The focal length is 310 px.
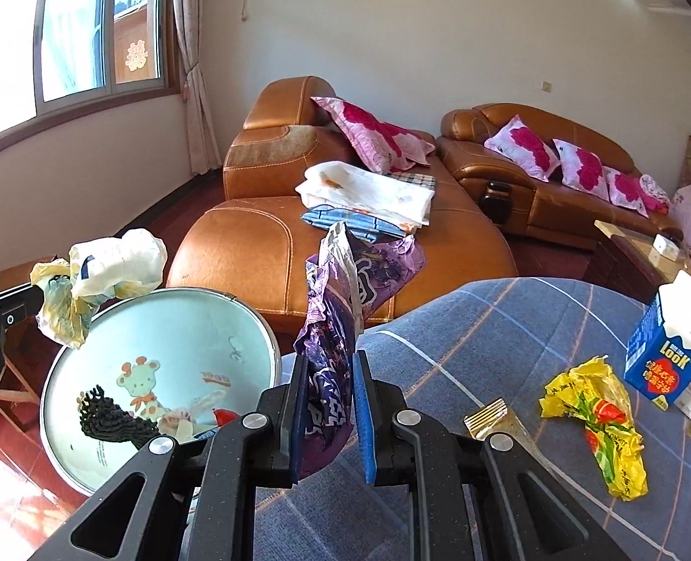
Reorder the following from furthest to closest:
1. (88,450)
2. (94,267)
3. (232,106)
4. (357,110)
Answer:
(232,106)
(357,110)
(88,450)
(94,267)

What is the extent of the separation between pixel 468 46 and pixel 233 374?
2.68 metres

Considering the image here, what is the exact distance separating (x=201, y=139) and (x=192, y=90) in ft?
1.41

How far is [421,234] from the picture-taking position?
826mm

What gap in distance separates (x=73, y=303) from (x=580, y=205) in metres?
2.14

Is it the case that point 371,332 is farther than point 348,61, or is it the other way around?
point 348,61

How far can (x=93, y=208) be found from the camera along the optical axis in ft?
4.08

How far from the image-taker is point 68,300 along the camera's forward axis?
127 millimetres

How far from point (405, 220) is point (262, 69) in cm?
211.2

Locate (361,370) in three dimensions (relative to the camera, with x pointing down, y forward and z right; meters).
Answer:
(0.030, 0.100, 0.005)

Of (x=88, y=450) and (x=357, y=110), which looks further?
(x=357, y=110)

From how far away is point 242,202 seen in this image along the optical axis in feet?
3.23

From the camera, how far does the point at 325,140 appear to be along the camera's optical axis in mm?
1134

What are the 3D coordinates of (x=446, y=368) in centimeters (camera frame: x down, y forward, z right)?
(6.0, 19.8, 7.0)

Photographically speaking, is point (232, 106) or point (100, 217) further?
point (232, 106)

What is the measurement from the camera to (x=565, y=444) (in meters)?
0.15

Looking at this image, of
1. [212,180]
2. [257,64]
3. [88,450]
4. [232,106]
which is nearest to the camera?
[88,450]

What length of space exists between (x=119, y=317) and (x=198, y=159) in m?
2.38

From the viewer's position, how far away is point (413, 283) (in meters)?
0.73

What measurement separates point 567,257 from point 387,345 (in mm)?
1942

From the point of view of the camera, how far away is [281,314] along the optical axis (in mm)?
721

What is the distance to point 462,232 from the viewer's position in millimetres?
851

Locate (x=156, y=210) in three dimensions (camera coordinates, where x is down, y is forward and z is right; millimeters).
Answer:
(-500, 1826, -1315)
